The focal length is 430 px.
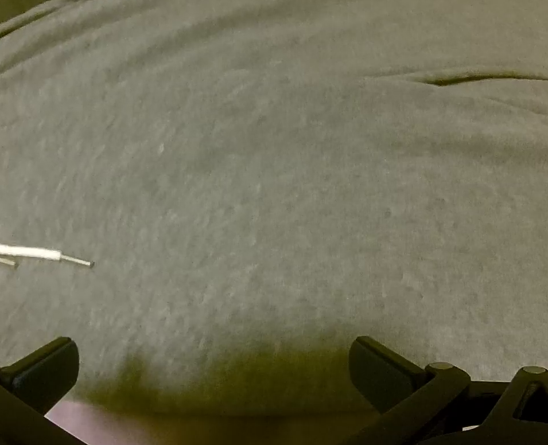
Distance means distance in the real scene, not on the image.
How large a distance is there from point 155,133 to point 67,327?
0.16 m

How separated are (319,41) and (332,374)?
0.942ft

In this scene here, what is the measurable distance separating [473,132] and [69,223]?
0.987ft

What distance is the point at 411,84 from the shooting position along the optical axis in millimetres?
322

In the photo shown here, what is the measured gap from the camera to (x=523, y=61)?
0.36 metres

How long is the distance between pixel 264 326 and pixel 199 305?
3.9 cm

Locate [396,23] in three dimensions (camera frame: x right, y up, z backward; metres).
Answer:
(0.129, 0.197, -0.387)

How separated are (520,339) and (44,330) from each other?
0.29 meters

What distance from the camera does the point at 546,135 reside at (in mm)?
299

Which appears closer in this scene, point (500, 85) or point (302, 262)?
point (302, 262)

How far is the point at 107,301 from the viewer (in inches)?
9.34

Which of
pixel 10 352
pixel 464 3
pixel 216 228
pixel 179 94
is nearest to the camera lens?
pixel 10 352

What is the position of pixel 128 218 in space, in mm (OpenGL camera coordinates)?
(-95, 3, -271)

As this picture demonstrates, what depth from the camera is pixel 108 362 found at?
0.706 ft

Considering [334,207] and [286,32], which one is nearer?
[334,207]

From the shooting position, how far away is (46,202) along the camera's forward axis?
0.895 feet

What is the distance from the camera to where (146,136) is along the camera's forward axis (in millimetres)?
308

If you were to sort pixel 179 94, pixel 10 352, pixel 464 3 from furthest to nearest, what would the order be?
pixel 464 3 → pixel 179 94 → pixel 10 352

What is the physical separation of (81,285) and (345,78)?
25.4 centimetres

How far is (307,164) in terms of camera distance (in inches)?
11.36

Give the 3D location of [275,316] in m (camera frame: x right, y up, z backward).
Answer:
(0.001, -0.052, -0.235)

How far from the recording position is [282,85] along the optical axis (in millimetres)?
329

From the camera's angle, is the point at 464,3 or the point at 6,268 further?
the point at 464,3
